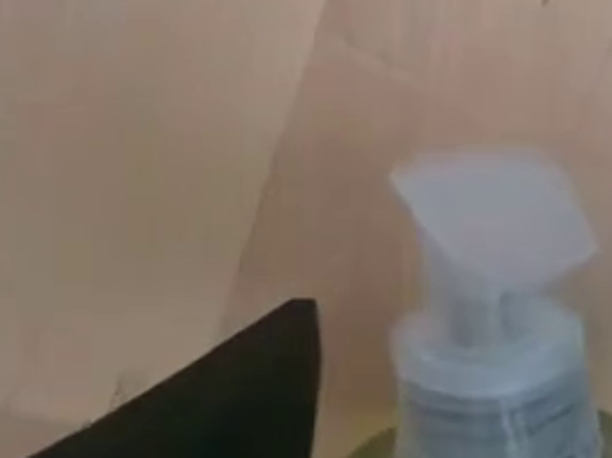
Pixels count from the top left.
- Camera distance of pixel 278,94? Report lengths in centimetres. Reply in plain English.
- Relative to the camera, pixel 278,94 sits at a depth of 11.9 centimetres.
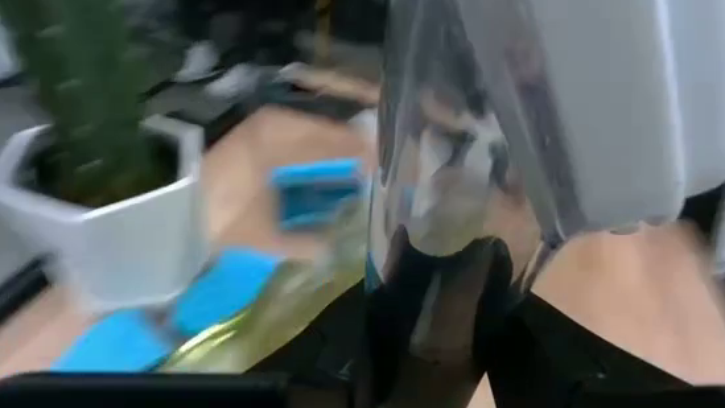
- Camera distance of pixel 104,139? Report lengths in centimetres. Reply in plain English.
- Relative to the camera, pixel 104,139 sits at a depth of 31.5 centimetres.
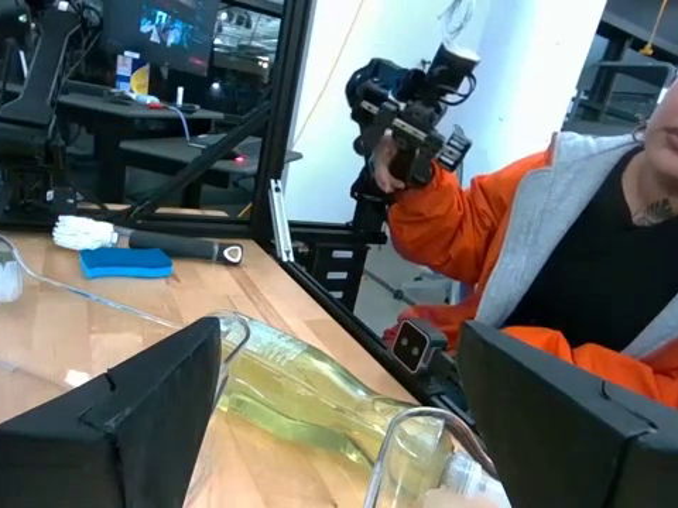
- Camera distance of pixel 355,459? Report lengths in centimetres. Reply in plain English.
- Relative to the camera, pixel 355,459 sits at a depth of 35.0 centimetres.
